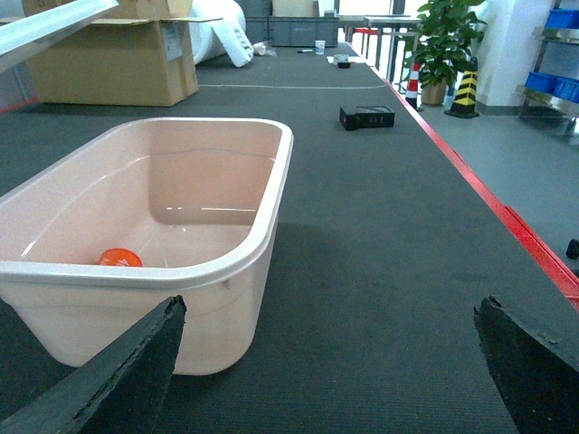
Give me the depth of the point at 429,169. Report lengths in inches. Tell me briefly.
The point at 429,169 appears at a camera distance of 29.9 inches.

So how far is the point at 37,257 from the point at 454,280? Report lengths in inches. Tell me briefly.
The estimated distance from the point at 454,280 to the point at 37,257 is 17.7 inches.

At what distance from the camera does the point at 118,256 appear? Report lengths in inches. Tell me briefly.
Along the camera's viewing axis, the point at 118,256 is 15.6 inches out.

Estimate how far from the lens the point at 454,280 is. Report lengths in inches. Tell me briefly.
The point at 454,280 lies at roughly 17.5 inches from the camera.

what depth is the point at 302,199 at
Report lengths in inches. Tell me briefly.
Along the camera's viewing axis, the point at 302,199 is 24.8 inches out.

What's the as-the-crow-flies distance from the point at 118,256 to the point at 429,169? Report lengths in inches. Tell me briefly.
Between the point at 118,256 and the point at 429,169, the distance is 24.2 inches.

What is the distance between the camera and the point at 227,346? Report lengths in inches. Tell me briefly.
The estimated depth of the point at 227,346 from the camera is 11.8 inches.

